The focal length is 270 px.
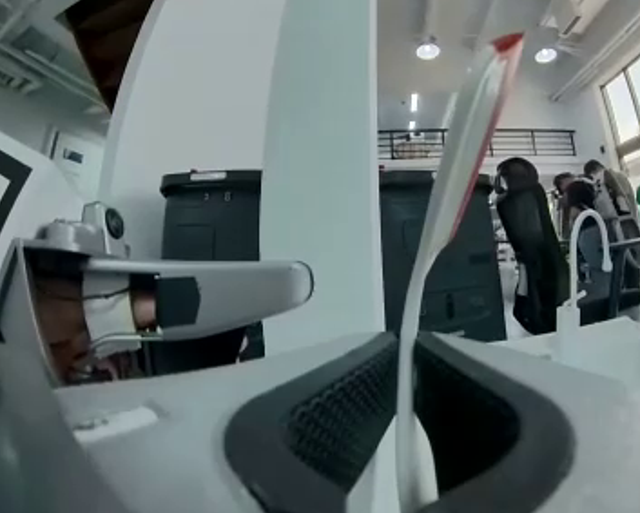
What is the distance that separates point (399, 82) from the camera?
5276 mm

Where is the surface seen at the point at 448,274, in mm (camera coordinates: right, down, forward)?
(423, 74, 860)

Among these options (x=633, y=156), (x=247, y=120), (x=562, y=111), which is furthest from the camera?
(x=562, y=111)

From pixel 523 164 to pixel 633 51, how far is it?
5519 millimetres

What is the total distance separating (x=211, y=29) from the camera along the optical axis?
1.189 m

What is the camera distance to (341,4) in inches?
17.83

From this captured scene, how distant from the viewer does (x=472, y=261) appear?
2.841 feet

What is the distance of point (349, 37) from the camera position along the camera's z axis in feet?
1.485

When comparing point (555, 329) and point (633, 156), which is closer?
point (555, 329)

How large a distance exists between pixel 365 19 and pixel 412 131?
5.959 m

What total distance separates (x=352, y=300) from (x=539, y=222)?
35.68 inches

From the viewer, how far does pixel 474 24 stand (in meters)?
3.670

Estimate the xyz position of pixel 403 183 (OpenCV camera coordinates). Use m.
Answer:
(0.264, -0.232, 0.838)

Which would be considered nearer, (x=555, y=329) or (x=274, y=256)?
(x=274, y=256)

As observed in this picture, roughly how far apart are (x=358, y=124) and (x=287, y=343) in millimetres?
416

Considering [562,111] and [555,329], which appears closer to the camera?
[555,329]

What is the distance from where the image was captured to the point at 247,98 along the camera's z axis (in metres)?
1.659

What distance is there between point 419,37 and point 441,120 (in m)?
2.060

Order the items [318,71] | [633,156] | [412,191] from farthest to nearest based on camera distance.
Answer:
[633,156], [412,191], [318,71]

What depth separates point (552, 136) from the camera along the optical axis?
4.287 m

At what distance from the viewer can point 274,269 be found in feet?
0.474

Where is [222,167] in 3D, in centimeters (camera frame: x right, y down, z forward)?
(-55.7, -46.4, 150.5)

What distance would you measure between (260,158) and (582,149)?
674.8 centimetres
